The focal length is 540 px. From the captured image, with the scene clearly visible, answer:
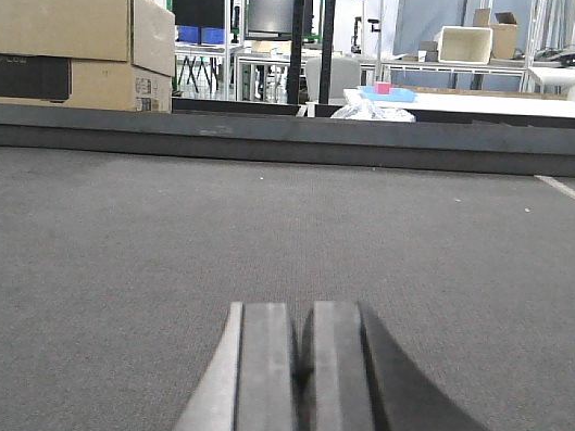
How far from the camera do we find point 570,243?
0.631 metres

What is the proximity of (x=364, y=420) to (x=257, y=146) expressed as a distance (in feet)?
2.889

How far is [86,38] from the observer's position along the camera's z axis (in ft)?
3.052

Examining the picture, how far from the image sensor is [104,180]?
0.799 metres

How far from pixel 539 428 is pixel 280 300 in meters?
0.219

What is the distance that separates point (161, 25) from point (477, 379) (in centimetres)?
93.7

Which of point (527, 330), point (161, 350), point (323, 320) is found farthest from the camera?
point (527, 330)

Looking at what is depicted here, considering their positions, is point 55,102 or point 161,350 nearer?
point 161,350

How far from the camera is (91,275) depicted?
507 millimetres

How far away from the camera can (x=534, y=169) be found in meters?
0.949

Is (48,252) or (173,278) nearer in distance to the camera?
(173,278)

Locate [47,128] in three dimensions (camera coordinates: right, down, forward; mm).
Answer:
(-422, -154, 963)

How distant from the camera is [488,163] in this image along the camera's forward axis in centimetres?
94.2

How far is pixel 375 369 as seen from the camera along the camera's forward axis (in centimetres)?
9.1

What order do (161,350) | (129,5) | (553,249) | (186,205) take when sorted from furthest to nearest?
(129,5), (186,205), (553,249), (161,350)

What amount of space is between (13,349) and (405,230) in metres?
0.428

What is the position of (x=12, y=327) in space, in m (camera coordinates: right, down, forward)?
(-0.206, 0.084, 0.418)

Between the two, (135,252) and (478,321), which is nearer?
(478,321)

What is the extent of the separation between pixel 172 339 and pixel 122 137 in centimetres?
63.0

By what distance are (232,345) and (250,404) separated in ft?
0.051

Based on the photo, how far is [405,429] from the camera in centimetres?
7.6

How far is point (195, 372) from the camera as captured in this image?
14.65 inches

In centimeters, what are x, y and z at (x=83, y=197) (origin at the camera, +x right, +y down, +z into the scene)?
(-27.0, -2.5, 72.4)
